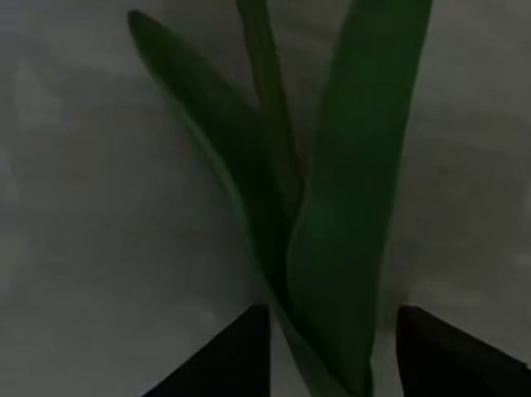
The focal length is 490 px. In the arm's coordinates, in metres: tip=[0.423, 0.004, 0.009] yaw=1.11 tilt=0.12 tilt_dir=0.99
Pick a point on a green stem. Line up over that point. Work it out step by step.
Green stem: at (333, 266)
Going straight down, the gripper lands at: (332, 321)
Gap right in the picture ≈ 0.000 m
Gap up in the picture ≈ 0.013 m
Picture right, in the arm's axes = (cos(yaw), sin(yaw)) = (cos(1.11), sin(1.11)) = (0.445, 0.896)
Picture up, in the arm's axes = (-sin(yaw), cos(yaw)) = (-0.896, 0.445)
Move = gap right * picture right + gap up * picture up = 0.000 * (0.445, 0.896) + 0.013 * (-0.896, 0.445) = (-0.012, 0.006) m
New position = tip + move = (0.423, 0.004) + (-0.012, 0.006) = (0.411, 0.010) m
Length of the move = sqrt((-0.012)^2 + 0.006^2) = 0.013 m
Lined up already (within 0.02 m)? 0.013 < 0.02, so yes
